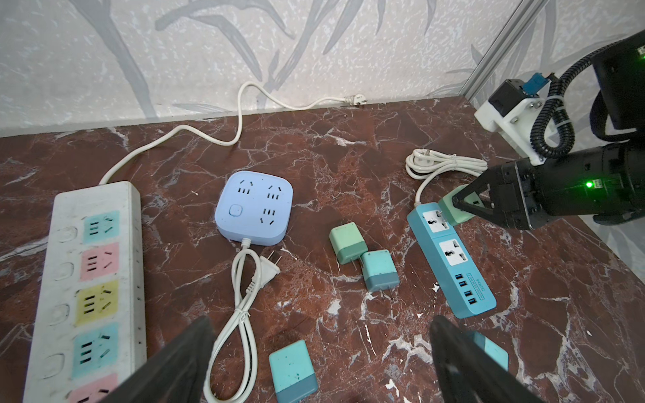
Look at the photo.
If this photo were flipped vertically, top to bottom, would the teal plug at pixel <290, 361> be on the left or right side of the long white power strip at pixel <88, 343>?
right
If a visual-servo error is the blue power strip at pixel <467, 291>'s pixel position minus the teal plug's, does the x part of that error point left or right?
right
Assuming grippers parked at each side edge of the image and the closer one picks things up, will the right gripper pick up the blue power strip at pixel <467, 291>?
yes
